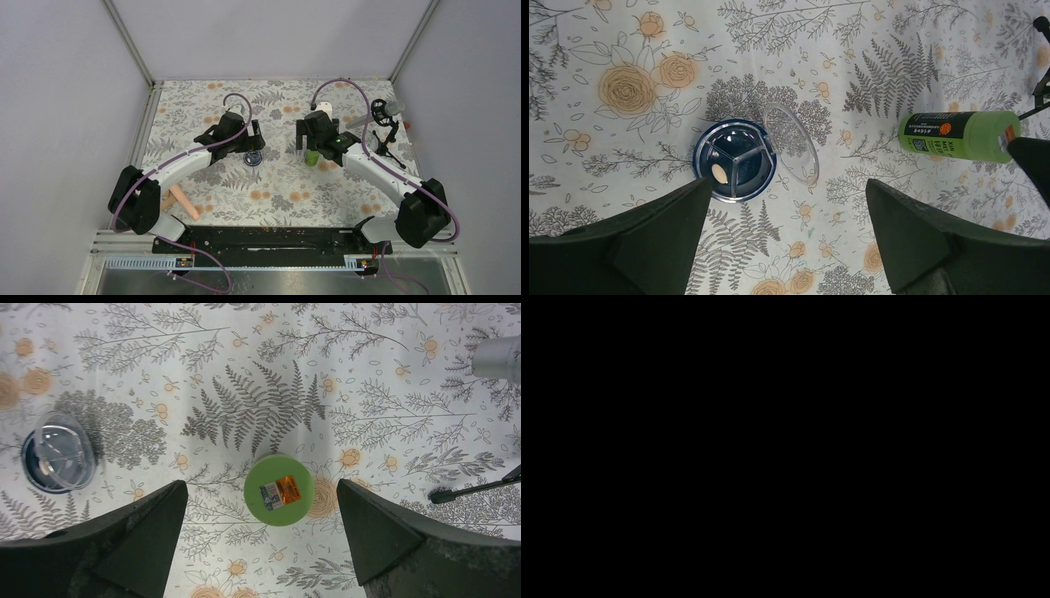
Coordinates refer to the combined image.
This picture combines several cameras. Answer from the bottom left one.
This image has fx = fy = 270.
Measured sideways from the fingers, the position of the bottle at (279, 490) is 12 millimeters to the right.
